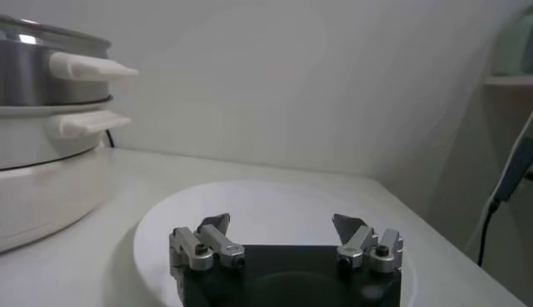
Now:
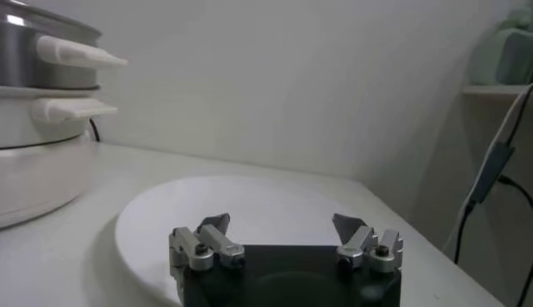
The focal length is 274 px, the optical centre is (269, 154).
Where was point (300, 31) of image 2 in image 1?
[310, 29]
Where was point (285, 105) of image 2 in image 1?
[297, 105]
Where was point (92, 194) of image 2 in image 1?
[109, 205]
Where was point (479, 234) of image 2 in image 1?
[504, 231]
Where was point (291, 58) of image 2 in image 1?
[303, 57]
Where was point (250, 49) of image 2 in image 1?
[260, 50]
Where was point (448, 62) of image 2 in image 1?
[467, 53]
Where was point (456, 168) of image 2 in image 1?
[478, 163]
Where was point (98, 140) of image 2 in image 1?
[113, 146]
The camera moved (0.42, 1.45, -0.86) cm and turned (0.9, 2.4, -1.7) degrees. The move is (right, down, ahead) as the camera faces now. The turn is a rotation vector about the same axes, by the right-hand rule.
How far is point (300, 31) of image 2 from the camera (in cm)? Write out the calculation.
Same point in image 1: (310, 29)
Lens distortion: small
Without the rotation = (310, 29) rotated by (-0.9, -2.4, 1.7) degrees = (302, 36)
Shift in y = 36 - 31 = 5 px, too small to triangulate
Depth by eye ≈ 59.6 cm
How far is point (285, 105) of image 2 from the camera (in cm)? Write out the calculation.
Same point in image 1: (297, 105)
Lens distortion: small
Without the rotation = (297, 105) rotated by (-0.9, -2.4, 1.7) degrees = (287, 110)
Shift in y = 110 - 105 = 5 px, too small to triangulate
Depth by eye ≈ 64.2 cm
